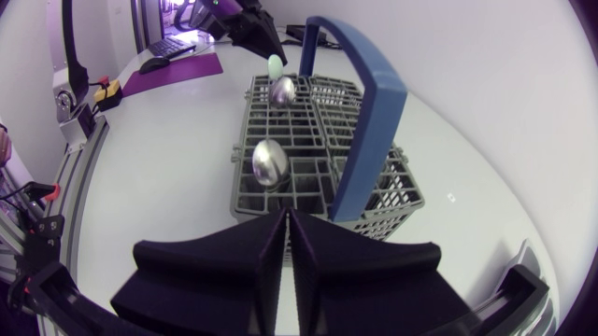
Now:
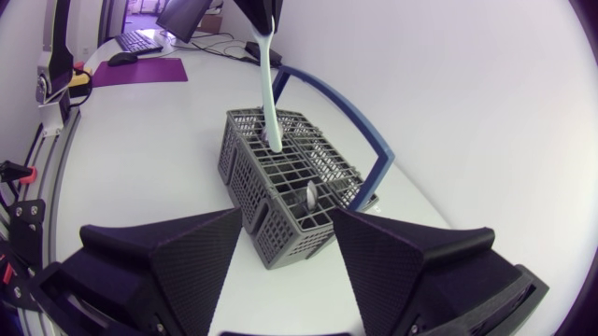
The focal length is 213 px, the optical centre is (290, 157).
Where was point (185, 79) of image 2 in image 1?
[220, 71]
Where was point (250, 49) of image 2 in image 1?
[292, 32]
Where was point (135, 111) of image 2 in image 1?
[164, 112]
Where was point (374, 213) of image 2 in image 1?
[448, 201]
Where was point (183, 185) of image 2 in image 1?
[211, 185]
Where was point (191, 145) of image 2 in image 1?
[223, 138]
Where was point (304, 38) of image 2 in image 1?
[344, 10]
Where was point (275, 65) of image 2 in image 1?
[320, 43]
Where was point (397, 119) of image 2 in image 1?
[462, 84]
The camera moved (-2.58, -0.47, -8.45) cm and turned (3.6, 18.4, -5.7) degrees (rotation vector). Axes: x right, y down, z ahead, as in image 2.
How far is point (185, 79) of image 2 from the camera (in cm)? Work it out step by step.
Match in image 1: (220, 71)
Lens distortion: too large to triangulate
Depth by eye: about 59.8 cm
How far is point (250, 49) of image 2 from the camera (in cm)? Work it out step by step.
Match in image 1: (292, 32)
Lens distortion: too large to triangulate
Depth by eye: about 105.6 cm
